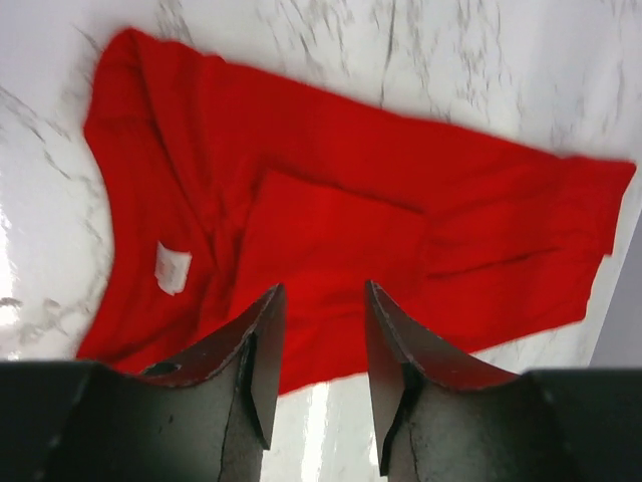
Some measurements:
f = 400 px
Prompt: Quick check: is the hand left or right of the red cloth at (259, 173) in the frame?
Response: right

Prompt: Toward which side of the image, left or right, must the small white label at (173, 263) move to be horizontally centred?
Response: right

Prompt: Given the small white label at (173, 263), is the red cloth at (259, 173) down or up from it in the picture?
Response: up

